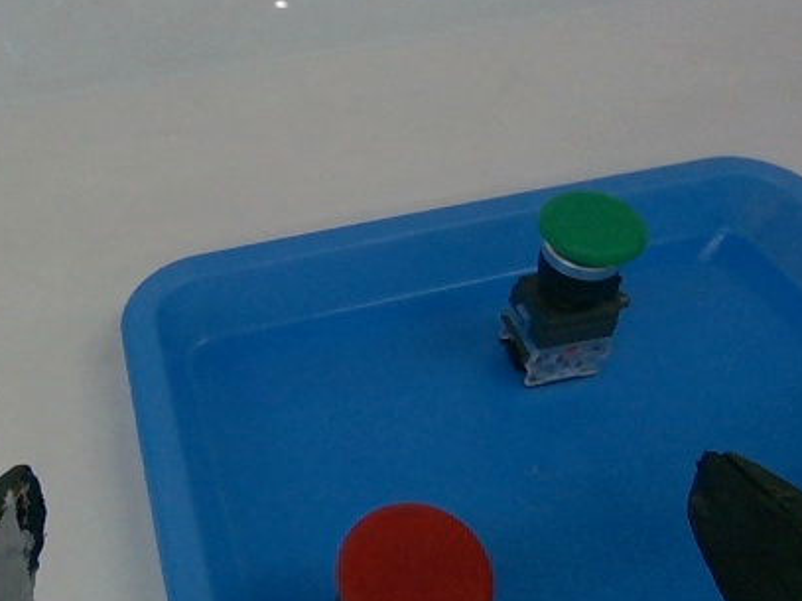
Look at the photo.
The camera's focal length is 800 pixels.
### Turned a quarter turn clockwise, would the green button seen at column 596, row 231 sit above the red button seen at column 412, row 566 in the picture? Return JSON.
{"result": "no"}

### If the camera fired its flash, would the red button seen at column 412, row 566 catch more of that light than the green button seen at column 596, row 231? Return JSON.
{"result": "yes"}

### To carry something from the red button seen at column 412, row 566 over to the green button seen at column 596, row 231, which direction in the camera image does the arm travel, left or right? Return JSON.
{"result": "right"}

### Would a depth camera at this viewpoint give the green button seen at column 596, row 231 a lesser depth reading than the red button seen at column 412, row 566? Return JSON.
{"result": "no"}

